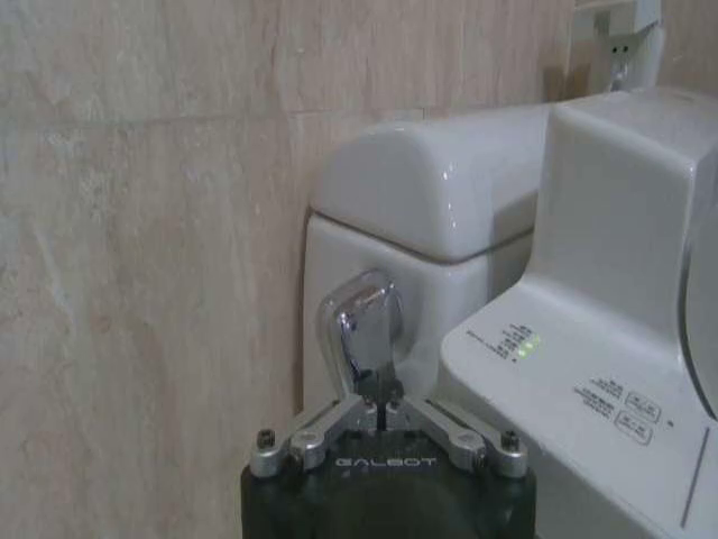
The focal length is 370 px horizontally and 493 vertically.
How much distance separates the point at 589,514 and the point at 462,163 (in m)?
0.161

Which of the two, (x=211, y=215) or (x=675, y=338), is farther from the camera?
(x=211, y=215)

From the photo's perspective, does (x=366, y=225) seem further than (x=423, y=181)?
Yes

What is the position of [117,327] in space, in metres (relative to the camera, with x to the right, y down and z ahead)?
(-0.177, 0.029, 0.262)

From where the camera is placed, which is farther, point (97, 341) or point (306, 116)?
point (306, 116)

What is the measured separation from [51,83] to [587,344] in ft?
1.034

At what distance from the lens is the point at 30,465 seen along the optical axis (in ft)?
0.731

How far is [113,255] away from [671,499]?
31.1 cm

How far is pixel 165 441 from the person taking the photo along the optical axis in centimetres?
28.0

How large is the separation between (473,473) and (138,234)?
0.254 m

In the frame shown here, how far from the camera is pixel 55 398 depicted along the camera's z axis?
23.7 cm

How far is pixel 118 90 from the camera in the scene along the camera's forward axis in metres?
0.238

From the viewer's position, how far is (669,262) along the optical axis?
0.533 ft

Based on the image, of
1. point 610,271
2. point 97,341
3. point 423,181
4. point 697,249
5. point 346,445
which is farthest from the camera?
point 97,341

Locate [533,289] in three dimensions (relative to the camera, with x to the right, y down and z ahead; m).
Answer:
(0.098, 0.006, 0.207)

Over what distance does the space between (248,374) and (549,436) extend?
0.270 metres

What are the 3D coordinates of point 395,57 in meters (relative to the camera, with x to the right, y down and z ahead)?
(0.036, -0.179, 0.401)

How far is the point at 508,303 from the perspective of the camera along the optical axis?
0.198m

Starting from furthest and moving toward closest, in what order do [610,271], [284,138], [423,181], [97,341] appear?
[284,138]
[97,341]
[423,181]
[610,271]

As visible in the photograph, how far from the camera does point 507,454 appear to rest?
0.384ft

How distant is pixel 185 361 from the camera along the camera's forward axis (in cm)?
29.5

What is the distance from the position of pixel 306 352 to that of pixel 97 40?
0.235 m

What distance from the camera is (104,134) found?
23.7cm
